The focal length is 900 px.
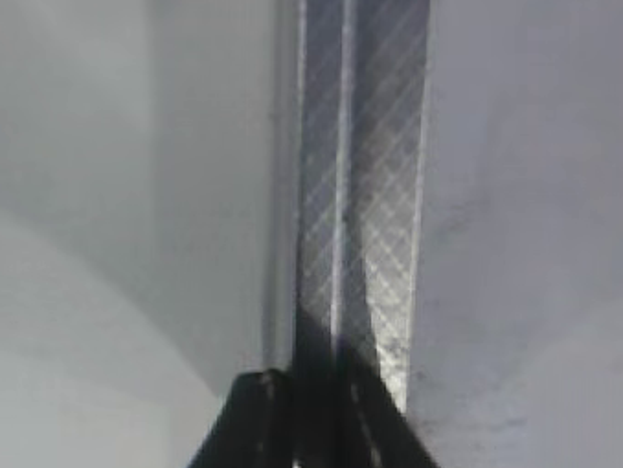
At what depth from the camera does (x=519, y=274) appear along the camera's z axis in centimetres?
12.3

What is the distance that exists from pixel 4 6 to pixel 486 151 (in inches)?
2.41

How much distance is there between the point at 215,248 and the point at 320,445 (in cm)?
3.2

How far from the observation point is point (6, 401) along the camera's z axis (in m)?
0.125

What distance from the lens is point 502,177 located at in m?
0.117

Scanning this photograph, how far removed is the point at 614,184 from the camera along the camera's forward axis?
0.395ft

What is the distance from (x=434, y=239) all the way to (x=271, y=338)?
27mm

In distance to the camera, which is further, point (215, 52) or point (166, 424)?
point (166, 424)

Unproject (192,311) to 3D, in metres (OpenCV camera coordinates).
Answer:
(-0.017, 0.011, 0.125)

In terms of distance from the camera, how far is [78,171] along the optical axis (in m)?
0.114

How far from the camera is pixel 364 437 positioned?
0.323 feet

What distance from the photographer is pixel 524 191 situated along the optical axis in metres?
0.119

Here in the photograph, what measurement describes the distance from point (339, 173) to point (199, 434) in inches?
1.81

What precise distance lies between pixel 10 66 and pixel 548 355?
0.082m

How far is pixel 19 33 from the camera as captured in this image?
4.16 inches

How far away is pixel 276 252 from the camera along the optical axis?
0.400 feet

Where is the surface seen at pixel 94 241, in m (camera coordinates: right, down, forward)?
(-0.028, 0.001, 0.118)

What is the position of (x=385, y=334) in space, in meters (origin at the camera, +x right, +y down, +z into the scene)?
(0.010, 0.014, 0.124)

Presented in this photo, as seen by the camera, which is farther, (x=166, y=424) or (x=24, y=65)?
(x=166, y=424)

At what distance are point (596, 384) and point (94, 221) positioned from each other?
0.075 m
